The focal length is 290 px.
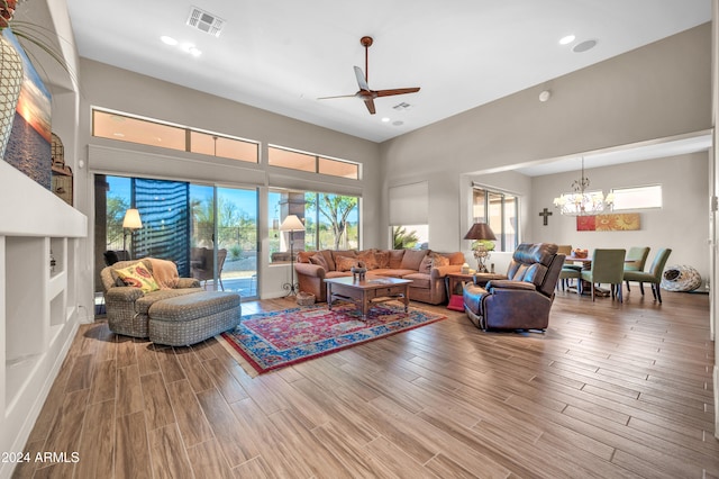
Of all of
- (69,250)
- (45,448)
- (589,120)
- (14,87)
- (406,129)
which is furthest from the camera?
(406,129)

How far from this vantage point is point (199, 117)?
489 cm

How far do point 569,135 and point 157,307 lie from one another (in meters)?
5.92

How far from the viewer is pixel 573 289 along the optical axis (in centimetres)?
670

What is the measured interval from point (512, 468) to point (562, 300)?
4.98 metres

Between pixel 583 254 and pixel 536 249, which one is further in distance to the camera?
pixel 583 254

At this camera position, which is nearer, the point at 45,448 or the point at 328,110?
the point at 45,448

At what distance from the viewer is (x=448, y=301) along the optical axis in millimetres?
5117

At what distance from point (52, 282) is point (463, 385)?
3329mm

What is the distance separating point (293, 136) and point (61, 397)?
5122mm

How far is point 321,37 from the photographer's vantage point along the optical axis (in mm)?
3584

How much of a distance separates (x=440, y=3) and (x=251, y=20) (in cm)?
207

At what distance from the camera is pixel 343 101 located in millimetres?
5273

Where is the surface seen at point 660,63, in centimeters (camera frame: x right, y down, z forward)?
(382, -223, 374)

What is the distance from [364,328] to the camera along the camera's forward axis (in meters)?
3.63

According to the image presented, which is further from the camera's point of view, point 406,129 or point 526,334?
point 406,129

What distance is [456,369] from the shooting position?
8.44ft

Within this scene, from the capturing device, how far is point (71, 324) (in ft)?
10.8

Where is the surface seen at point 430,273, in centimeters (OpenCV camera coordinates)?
(125, 60, 517)

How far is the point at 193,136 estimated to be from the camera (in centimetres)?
494

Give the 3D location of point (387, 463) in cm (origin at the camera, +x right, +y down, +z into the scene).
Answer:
(14, 114, 149)

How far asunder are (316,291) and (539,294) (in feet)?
10.9

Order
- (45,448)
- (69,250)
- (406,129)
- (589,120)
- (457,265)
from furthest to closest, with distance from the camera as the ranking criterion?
1. (406,129)
2. (457,265)
3. (589,120)
4. (69,250)
5. (45,448)
